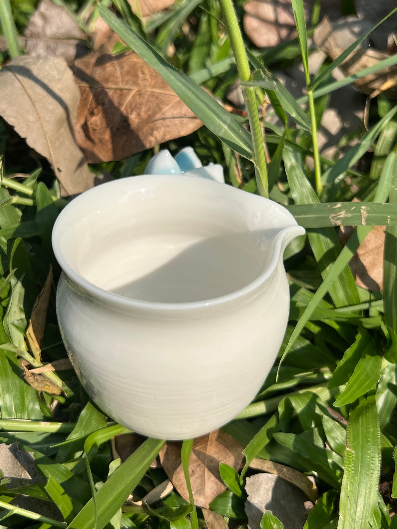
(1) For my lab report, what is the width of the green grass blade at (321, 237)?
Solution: The real width of the green grass blade at (321, 237) is roughly 1.1 cm.
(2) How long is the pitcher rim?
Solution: At its longest, the pitcher rim measures roughly 7.4 cm.
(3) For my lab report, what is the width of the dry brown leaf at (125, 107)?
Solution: The dry brown leaf at (125, 107) is roughly 5.1 cm across.
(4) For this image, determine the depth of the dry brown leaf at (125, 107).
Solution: Seen from the camera, the dry brown leaf at (125, 107) lies at a depth of 33.2 cm.
